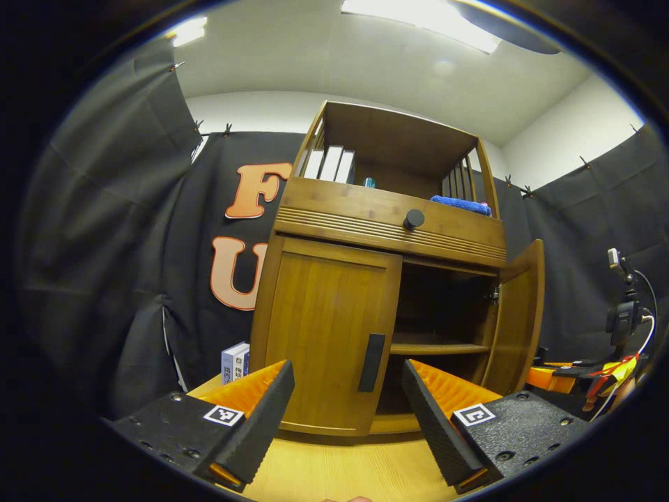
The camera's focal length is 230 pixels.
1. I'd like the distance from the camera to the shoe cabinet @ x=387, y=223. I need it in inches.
Maybe 17.6 inches.
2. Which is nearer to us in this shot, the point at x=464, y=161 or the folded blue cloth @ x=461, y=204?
The folded blue cloth @ x=461, y=204 is closer.
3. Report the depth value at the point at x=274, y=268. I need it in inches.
Depth: 16.7 inches.
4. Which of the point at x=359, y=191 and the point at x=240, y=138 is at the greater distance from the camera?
My answer is the point at x=240, y=138.
